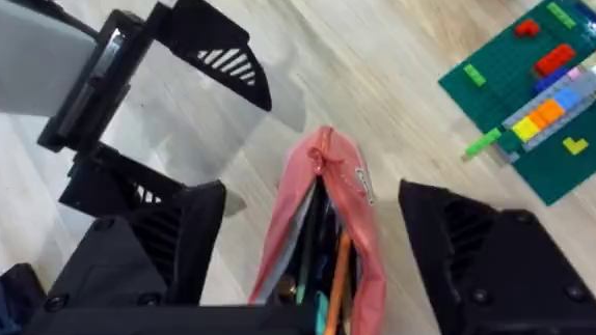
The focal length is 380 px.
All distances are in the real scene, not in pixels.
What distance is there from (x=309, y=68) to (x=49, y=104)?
0.839 ft

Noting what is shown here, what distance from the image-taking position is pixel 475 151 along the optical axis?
1.049 feet

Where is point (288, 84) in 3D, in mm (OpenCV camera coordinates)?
(-11, -92, 421)

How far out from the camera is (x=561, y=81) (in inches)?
12.32

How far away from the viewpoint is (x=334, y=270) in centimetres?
34.7

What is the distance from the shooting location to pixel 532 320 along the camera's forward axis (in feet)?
0.32

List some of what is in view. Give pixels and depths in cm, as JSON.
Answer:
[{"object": "baseplate", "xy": [510, 80], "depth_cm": 37.0}, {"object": "bag", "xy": [326, 221], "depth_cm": 35.4}]

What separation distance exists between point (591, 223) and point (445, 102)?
0.571ft

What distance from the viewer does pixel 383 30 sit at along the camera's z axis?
0.41 meters

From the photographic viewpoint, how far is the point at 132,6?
475 millimetres

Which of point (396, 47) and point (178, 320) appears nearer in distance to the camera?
point (178, 320)

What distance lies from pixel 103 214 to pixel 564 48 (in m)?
0.42

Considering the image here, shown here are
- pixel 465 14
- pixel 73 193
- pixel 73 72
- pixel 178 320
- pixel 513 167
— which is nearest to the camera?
pixel 178 320

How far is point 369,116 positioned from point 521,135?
14.4 centimetres

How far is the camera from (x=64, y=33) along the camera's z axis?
0.719ft

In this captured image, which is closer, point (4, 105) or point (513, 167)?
point (4, 105)

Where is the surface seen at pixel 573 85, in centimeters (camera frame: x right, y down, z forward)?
(22.6, -6.7, 30.3)

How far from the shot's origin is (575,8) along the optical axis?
1.201ft
